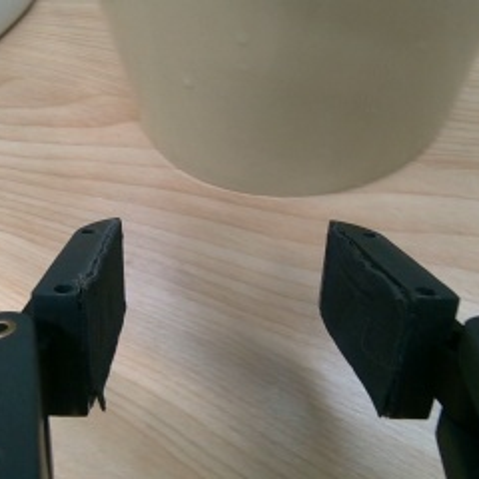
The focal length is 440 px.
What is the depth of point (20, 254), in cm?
16.0
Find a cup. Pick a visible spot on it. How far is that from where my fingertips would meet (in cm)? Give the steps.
Where the fingertips would meet: pixel (223, 264), depth ≈ 11.2 cm
Cup: pixel (296, 92), depth ≈ 12.2 cm
Forward = object depth − fingertip depth = 12.2 − 11.2 = 1.0 cm
Right of the fingertips ≈ 2.1 cm
Down from the fingertips ≈ -4.8 cm
Total distance = √(forward² + right² + down²) = √(1.0² + 2.1² + (-4.8)²) = 5.3 cm
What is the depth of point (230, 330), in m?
0.131
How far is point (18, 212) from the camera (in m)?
0.173
